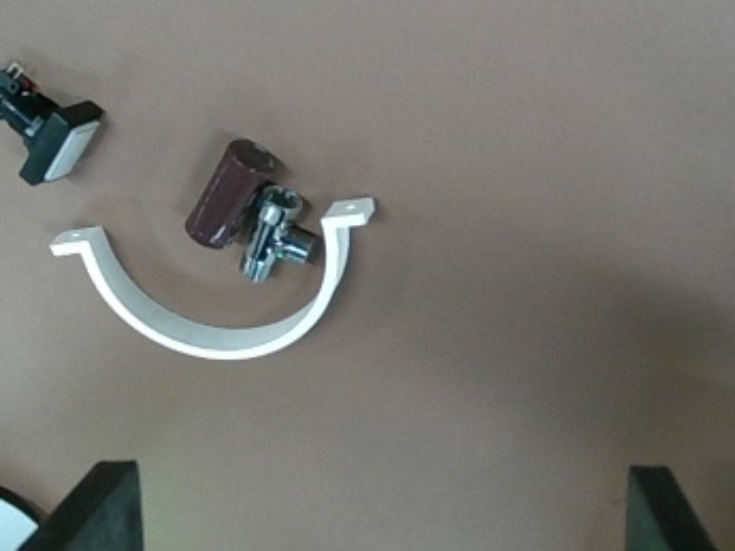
**Question:** Camera-to-point <239, 392> range in centimeters?
**Answer:** roughly 57.0 cm

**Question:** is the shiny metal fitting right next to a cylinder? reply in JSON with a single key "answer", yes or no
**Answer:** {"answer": "yes"}

**Question:** How far into the scene is the point at pixel <269, 235>, counting from the camera in centimeters?
**Answer:** roughly 48.7 cm

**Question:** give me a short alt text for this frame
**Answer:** Assorted small hardware parts on a plain brown surface, seen from above a gripper.

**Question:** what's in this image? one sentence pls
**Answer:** A wrist-camera view of a plain brownish surface with a white half-ring bracket, a dark reddish-brown cylinder, a shiny metal fitting and a black square part with a white face, with dark gripper fingers at the bottom edge.

**Question:** I'd like the distance from the camera to point <275, 313>. Use centimeters.
**Answer:** roughly 53.4 cm

